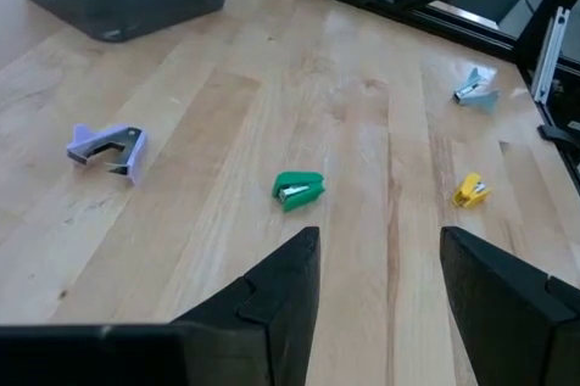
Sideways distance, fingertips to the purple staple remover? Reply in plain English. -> 16.8 cm left, more or less.
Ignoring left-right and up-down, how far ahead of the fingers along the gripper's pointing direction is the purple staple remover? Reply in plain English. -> That'd be 17.7 cm.
